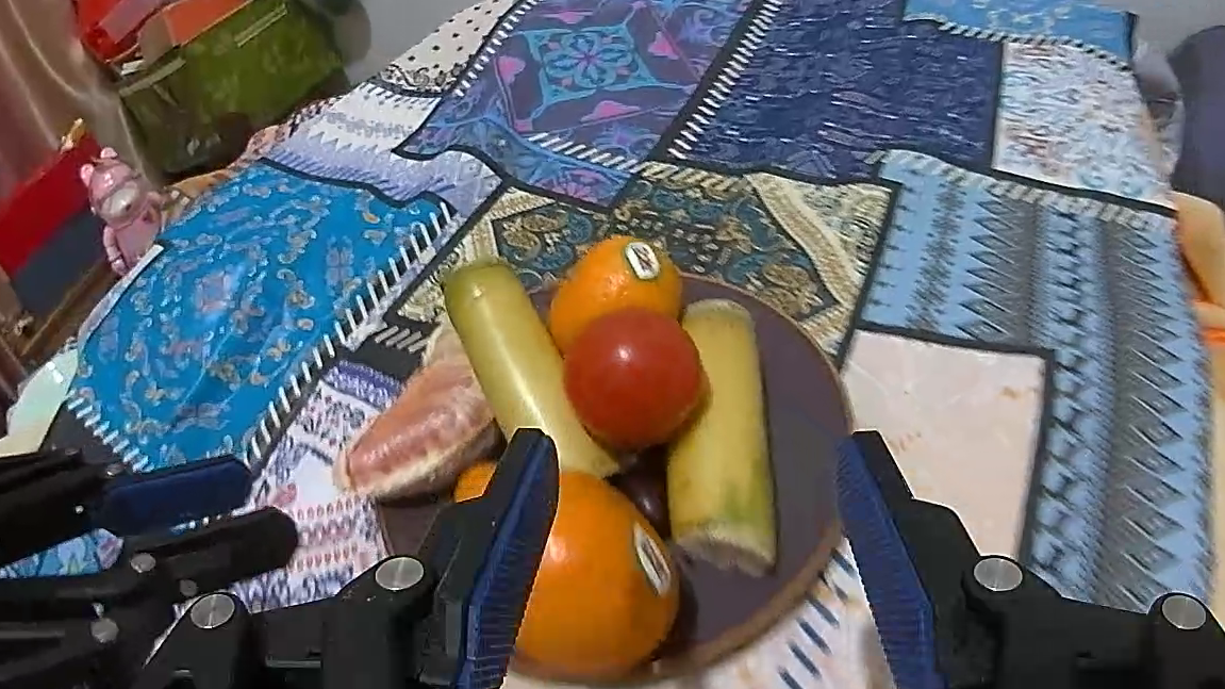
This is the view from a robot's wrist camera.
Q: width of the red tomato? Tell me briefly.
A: Looks like 0.046 meters.
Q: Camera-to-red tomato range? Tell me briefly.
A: It's about 0.216 meters away.
